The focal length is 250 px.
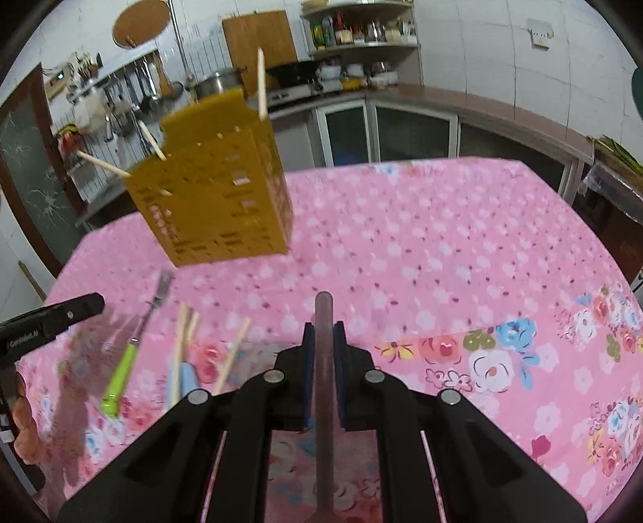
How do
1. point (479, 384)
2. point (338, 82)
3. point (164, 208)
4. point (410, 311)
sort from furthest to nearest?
point (338, 82)
point (164, 208)
point (410, 311)
point (479, 384)

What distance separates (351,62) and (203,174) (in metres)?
1.79

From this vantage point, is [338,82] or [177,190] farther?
[338,82]

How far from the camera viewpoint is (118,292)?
25.0 cm

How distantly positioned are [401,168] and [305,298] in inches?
10.21

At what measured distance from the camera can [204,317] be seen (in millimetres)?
204

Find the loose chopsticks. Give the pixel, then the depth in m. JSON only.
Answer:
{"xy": [235, 350], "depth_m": 0.177}

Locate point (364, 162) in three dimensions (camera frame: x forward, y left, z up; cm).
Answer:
(133.5, -24.2, 58.6)

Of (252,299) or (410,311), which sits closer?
(410,311)

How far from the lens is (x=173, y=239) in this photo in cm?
23.9

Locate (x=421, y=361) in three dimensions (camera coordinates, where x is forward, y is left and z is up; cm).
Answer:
(14.9, -6.7, -6.5)

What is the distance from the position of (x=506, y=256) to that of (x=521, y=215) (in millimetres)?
97

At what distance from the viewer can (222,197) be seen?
0.673ft

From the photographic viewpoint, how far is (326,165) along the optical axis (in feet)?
3.98

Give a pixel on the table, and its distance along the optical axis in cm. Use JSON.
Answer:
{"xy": [442, 249], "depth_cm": 21.8}

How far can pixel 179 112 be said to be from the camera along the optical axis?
20.5 centimetres

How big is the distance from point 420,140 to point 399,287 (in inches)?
41.61

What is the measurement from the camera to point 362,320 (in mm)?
181

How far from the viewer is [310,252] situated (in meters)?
0.24

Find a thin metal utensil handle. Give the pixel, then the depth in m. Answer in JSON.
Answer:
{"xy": [323, 362], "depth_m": 0.113}
